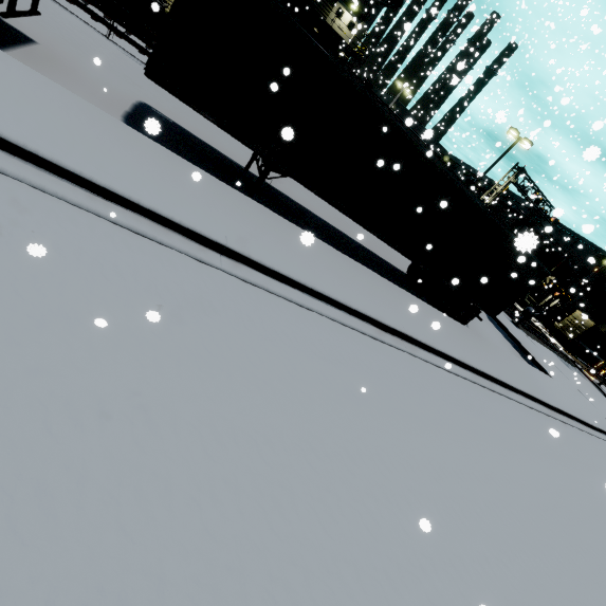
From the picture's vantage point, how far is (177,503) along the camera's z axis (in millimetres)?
2693

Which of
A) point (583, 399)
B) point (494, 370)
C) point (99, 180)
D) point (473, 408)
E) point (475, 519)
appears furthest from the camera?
point (583, 399)

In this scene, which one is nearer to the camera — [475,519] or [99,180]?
[99,180]

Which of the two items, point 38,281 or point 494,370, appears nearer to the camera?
point 38,281

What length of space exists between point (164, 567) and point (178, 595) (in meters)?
0.20

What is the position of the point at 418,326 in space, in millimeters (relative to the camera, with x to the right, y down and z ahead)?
(3200, 645, 9528)

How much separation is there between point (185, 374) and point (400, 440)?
3582 millimetres

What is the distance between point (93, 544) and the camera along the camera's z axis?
220cm

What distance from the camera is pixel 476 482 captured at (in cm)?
599

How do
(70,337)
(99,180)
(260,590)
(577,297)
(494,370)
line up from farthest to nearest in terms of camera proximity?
(577,297) → (494,370) → (99,180) → (70,337) → (260,590)

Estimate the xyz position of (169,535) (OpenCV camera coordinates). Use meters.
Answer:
(-1.00, 1.73, 2.51)

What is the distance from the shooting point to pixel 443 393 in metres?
7.90

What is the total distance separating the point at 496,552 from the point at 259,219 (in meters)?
7.14

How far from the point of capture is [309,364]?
5.26m

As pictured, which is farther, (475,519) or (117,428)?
(475,519)

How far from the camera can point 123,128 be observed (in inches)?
253

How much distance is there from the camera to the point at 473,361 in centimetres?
1045

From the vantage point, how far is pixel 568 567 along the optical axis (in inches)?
234

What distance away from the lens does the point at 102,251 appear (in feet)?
13.5

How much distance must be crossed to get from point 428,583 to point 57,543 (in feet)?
12.1

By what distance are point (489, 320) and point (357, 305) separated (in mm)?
18190

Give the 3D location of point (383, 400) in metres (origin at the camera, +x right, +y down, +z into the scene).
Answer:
(1.39, 1.69, 5.95)

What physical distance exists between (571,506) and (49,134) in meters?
12.5
